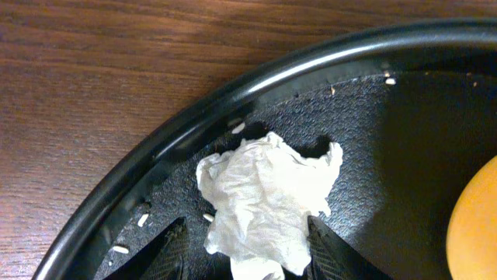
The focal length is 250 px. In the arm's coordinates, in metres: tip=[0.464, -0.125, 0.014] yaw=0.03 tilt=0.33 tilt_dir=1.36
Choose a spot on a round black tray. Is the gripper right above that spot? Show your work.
Round black tray: at (194, 124)
Spot straight below the gripper: (246, 230)
Gap right in the picture: about -0.019 m
Gap up in the picture: about 0.041 m
Picture right, in the arm's axes = (cos(yaw), sin(yaw)) = (cos(0.03), sin(0.03)) = (1.000, 0.030)
Picture up, in the arm's axes = (-sin(yaw), cos(yaw)) = (-0.030, 1.000)
Move = gap right * picture right + gap up * picture up = -0.019 * (1.000, 0.030) + 0.041 * (-0.030, 1.000) = (-0.020, 0.040) m
Goal = tip + move = (0.464, -0.125) + (-0.020, 0.040) = (0.444, -0.085) m
Length of the move = sqrt((-0.020)^2 + 0.040^2) = 0.045 m
Lined up (within 0.02 m)? 0.045 >= 0.02, so no
